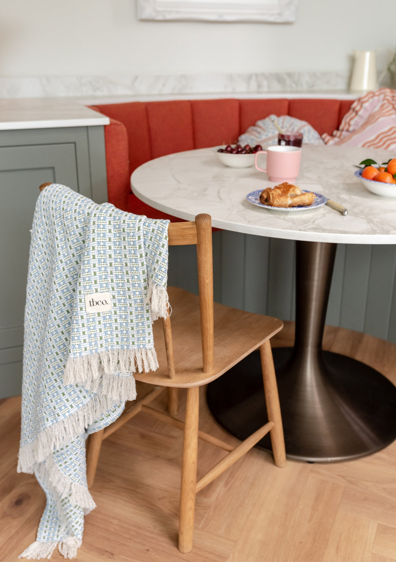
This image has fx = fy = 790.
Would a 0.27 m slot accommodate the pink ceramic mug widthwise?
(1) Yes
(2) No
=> (1)
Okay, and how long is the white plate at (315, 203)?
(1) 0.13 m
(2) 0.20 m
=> (2)
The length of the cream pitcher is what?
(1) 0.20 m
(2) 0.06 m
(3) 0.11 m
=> (1)
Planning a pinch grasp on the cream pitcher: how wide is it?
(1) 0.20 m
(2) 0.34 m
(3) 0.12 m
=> (3)
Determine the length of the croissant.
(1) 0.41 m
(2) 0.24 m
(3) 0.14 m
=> (3)
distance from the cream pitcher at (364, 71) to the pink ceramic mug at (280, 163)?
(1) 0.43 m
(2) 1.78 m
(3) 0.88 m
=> (2)
